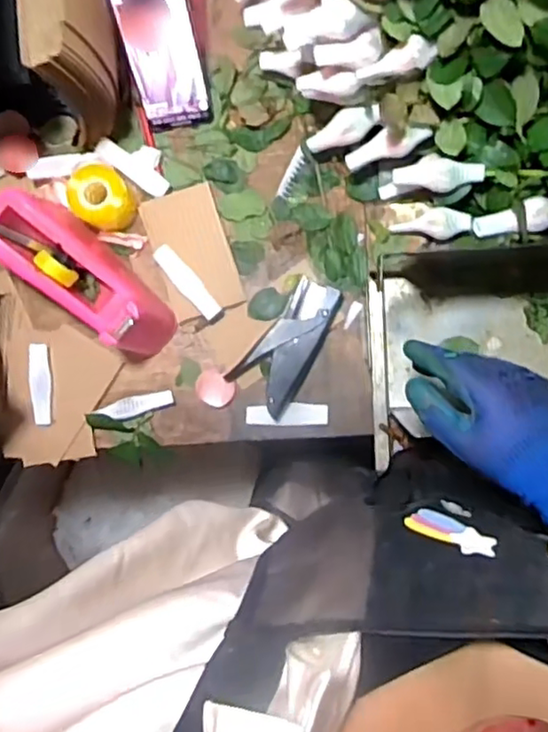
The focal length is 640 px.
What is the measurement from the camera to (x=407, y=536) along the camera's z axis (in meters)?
0.352

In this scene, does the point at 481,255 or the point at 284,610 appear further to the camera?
the point at 481,255

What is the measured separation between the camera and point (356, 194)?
685 millimetres

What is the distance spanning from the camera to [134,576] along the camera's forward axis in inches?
14.95

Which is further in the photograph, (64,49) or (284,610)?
(64,49)

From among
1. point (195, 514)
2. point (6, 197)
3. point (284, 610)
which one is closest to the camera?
point (284, 610)

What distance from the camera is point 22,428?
0.711 meters

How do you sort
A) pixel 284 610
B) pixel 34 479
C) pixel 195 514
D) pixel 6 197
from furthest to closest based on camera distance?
1. pixel 34 479
2. pixel 6 197
3. pixel 195 514
4. pixel 284 610

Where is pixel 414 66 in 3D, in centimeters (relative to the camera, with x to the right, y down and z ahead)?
(12.7, -27.1, 56.6)

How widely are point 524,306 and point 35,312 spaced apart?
1.752ft

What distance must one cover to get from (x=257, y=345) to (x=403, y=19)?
0.344m

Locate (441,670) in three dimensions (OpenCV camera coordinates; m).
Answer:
(0.072, 0.131, 0.277)

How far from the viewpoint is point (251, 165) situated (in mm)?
699

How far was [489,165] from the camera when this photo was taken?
60.9cm

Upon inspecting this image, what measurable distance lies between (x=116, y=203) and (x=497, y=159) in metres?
0.393

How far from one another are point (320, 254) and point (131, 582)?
426mm

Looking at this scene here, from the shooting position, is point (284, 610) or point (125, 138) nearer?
point (284, 610)

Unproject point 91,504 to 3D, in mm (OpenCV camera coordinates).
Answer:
(-383, 291, 1358)

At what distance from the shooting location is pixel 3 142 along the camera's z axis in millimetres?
691

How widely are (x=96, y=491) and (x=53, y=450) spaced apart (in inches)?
26.90

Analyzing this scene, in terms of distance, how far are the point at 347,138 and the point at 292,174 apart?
82 millimetres

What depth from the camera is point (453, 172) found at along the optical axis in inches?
23.50

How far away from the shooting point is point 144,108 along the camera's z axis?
0.686 m
